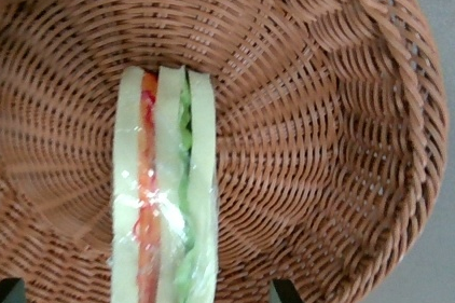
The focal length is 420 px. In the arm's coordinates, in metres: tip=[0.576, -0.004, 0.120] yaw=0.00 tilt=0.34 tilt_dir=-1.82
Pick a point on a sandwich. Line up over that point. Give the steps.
Sandwich: at (160, 232)
Going straight down, the gripper lands at: (161, 229)
Error right in the image ≈ -0.001 m
Error up in the image ≈ -0.002 m
Image right, in the arm's axes = (cos(yaw), sin(yaw)) = (cos(0.00), sin(0.00)) = (1.000, 0.000)
Image up, in the arm's axes = (-sin(yaw), cos(yaw)) = (0.000, 1.000)
Move = error right × image right + error up × image up = -0.001 × (1.000, 0.000) + (-0.002) × (0.000, 1.000) = (-0.001, -0.002) m
Target = tip + move = (0.576, -0.004) + (-0.001, -0.002) = (0.575, -0.006) m
Distance to move = √((-0.001)² + (-0.002)²) = 0.002 m
Already lined up (within 0.02 m)? 0.002 < 0.02, so yes
